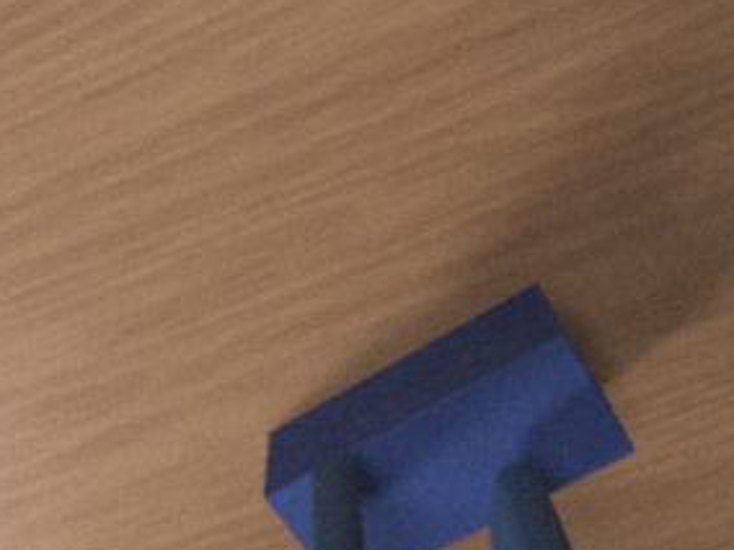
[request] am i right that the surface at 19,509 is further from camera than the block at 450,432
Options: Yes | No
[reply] Yes
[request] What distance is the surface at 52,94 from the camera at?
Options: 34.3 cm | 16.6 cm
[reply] 16.6 cm
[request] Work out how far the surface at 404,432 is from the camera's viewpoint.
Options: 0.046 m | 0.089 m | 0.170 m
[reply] 0.170 m
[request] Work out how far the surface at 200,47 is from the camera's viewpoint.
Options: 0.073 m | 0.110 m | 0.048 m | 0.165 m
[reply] 0.165 m
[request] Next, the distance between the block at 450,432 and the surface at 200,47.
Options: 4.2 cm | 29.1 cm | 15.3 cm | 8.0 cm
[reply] 8.0 cm
